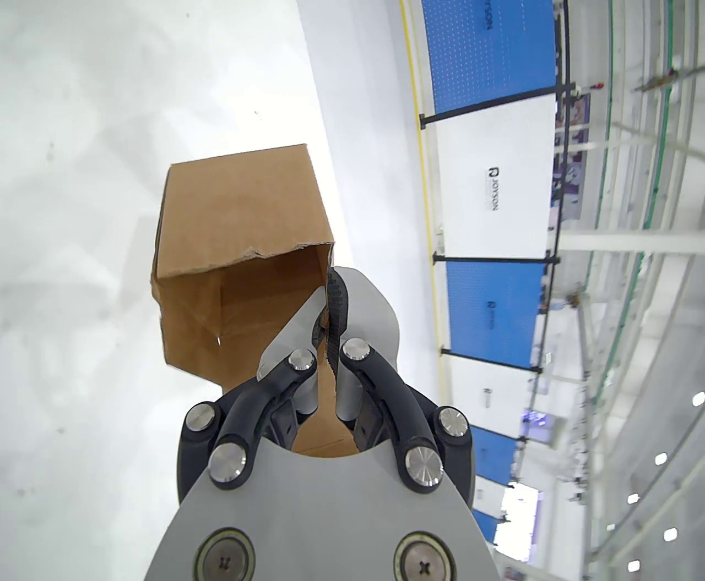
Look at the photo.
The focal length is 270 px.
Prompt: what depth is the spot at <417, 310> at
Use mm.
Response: 2555

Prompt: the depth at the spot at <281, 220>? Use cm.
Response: 12.1

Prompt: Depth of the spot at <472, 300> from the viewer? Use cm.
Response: 314.1

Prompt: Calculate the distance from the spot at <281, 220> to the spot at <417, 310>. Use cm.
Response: 258.5

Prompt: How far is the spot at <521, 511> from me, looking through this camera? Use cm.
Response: 460.4

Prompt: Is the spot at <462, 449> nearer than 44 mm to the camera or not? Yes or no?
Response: No.

